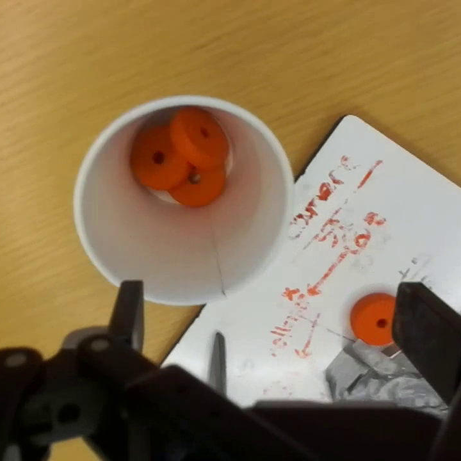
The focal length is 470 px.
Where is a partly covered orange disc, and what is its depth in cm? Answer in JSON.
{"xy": [372, 312], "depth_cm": 31.0}
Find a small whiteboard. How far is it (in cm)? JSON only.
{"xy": [388, 226], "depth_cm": 29.8}
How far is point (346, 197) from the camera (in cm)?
29.1
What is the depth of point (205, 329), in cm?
32.7
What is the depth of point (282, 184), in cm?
19.1
